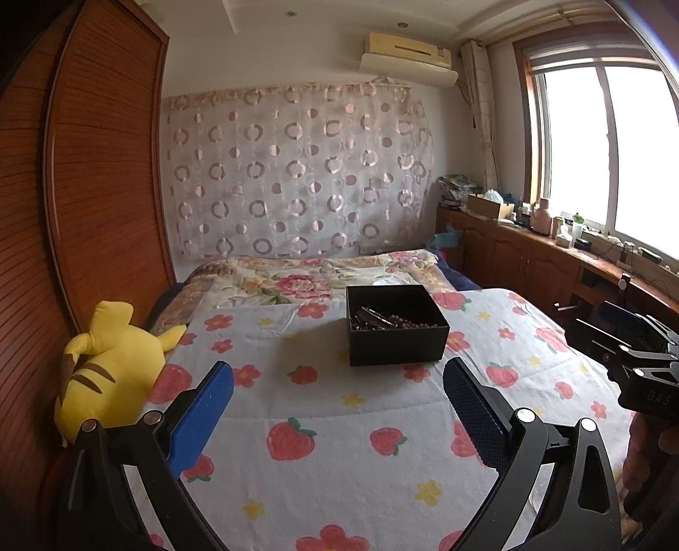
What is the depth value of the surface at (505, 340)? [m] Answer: 0.36 metres
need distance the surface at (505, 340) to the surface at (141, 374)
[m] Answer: 0.75 metres
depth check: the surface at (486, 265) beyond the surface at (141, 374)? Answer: Yep
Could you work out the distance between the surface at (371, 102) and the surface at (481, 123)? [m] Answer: 0.96 metres
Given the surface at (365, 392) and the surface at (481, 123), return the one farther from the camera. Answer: The surface at (481, 123)
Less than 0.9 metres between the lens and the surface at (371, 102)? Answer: Nope
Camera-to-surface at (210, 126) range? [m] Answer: 1.62 metres
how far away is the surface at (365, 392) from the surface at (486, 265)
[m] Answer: 1.77 metres
